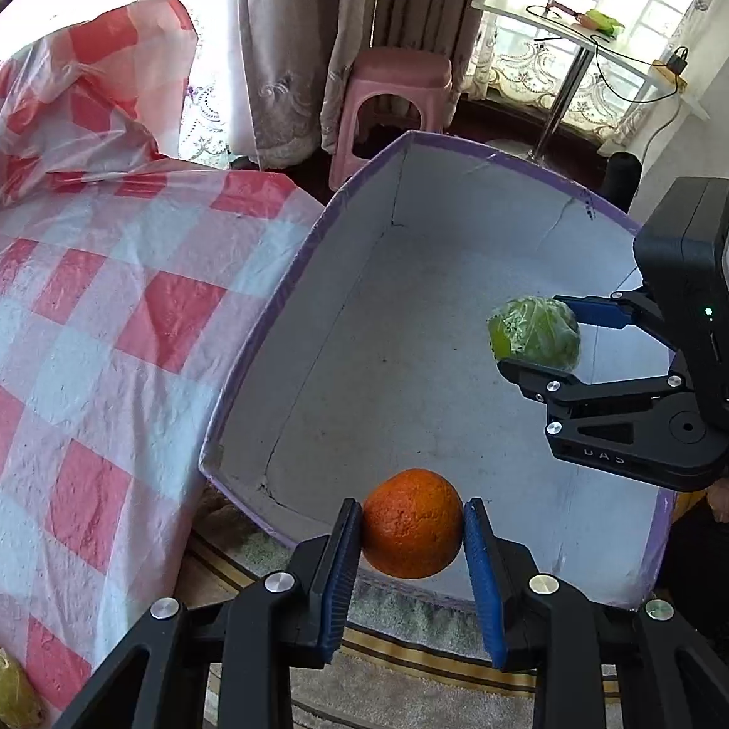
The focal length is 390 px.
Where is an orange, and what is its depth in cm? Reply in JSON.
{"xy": [413, 516], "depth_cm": 10.9}
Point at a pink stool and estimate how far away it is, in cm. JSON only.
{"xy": [427, 89], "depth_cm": 75.2}
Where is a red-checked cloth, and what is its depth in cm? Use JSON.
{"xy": [89, 332], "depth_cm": 16.9}
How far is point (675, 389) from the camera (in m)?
0.14
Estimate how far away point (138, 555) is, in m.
0.14
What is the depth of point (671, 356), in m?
0.24
